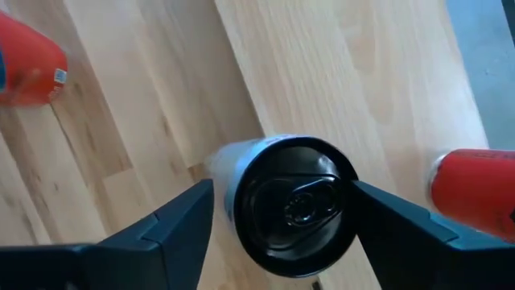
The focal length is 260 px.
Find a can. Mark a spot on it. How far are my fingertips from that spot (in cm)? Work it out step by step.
Where the fingertips would meet: at (287, 190), depth: about 10.9 cm
Can: at (283, 176), depth: about 9.8 cm
Ahead = object depth - fingertip depth = 9.8 - 10.9 = -1.1 cm
Right of the fingertips: about -0.3 cm
Down from the fingertips: about -0.7 cm
Straight-line distance = sqrt(ahead^2 + right^2 + down^2) = sqrt((-1.1)^2 + (-0.3)^2 + (-0.7)^2) = 1.3 cm
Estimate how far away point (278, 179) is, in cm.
9.7
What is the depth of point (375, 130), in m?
0.218
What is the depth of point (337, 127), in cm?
21.4
